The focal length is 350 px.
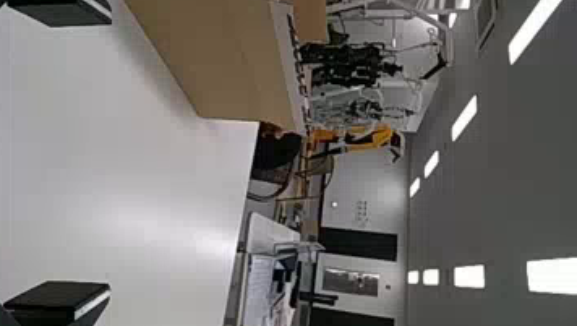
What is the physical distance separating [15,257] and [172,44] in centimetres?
25.5

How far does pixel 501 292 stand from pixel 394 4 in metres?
3.253

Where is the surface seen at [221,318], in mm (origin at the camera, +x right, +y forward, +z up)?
(-130, 676, -299)

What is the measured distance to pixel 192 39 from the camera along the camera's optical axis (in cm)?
37.0

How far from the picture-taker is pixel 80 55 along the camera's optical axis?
29.8cm

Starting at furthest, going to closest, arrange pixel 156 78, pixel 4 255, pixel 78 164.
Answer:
pixel 156 78 → pixel 78 164 → pixel 4 255

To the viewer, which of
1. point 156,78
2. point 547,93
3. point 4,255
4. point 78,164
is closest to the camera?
point 4,255

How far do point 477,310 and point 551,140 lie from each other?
2.497 meters

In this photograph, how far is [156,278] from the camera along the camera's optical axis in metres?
0.453

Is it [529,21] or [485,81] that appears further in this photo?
[485,81]

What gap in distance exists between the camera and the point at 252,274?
123.0cm

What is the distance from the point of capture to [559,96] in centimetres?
302.5

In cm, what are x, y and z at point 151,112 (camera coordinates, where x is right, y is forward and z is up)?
(-16.4, 41.5, 6.0)

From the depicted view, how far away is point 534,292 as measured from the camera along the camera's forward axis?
10.667ft

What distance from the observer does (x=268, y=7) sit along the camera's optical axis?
0.291 metres

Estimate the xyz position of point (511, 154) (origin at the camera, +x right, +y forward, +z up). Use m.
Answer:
(2.453, 3.893, 0.091)

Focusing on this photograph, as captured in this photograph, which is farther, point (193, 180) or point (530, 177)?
point (530, 177)

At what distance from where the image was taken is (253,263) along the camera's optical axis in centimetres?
123.6

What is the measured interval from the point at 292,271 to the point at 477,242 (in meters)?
4.042

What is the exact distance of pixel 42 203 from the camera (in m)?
0.277

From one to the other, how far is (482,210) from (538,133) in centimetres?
157.2

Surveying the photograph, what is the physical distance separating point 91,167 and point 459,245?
19.300ft
